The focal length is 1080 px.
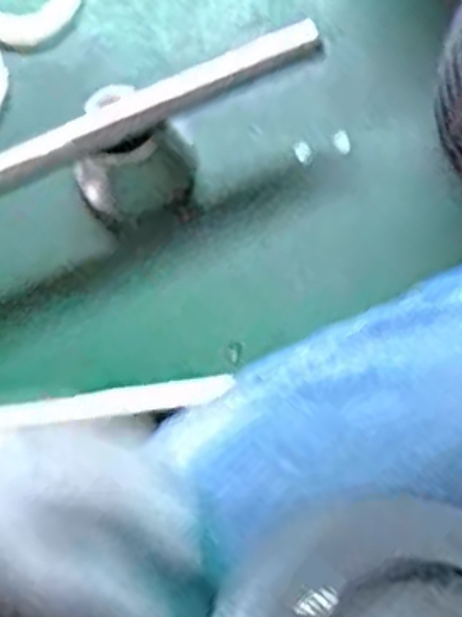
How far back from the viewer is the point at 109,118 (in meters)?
0.49

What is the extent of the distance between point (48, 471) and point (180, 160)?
210 millimetres

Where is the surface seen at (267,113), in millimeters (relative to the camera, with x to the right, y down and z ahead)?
(19, -102, 559)

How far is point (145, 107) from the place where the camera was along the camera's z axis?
49.6cm

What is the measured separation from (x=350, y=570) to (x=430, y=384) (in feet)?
0.31

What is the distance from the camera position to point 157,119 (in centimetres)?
50.1

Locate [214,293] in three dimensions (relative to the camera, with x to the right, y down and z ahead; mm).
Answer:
(-8, -8, 542)

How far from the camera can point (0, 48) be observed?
56.8cm

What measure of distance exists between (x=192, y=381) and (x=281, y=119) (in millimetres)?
144

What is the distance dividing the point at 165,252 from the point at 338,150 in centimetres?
10.3

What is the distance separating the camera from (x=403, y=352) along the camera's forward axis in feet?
1.37

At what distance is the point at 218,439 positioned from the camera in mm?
443

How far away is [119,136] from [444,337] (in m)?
0.18

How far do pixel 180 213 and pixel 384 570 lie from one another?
0.27 metres

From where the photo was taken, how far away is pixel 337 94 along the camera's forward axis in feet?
1.83

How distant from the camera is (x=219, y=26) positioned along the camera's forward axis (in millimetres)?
573

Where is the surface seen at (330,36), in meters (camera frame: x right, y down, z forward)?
(0.053, -0.145, 0.566)

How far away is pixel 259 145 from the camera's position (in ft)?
1.82
